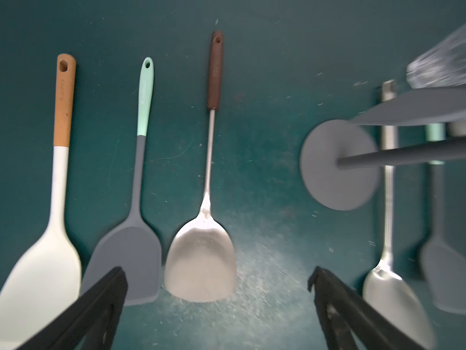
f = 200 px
Question: To line the hand up with the brown wooden handle at (66, 61), how far left or right, and how far up or down?
Answer: left: 21.7 centimeters, up: 9.0 centimeters

Question: The mint-handled utensil at (128, 248) on the left side of the tool? Yes or no?
Answer: yes

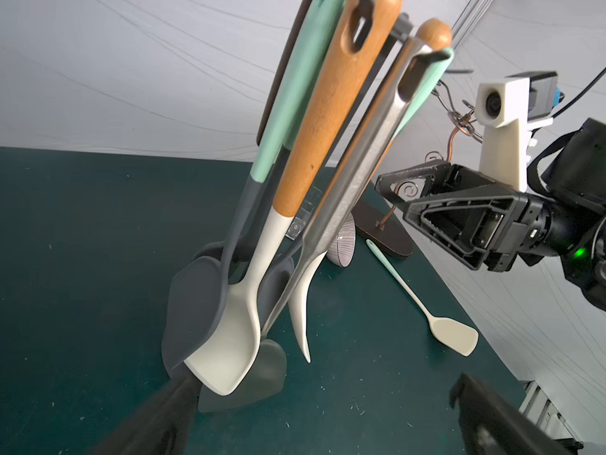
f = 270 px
Question: To line the hand up with the wooden handle at (347, 65), how far left or right, and how far up or down?
Answer: right: 1.0 centimeters, up: 9.6 centimeters

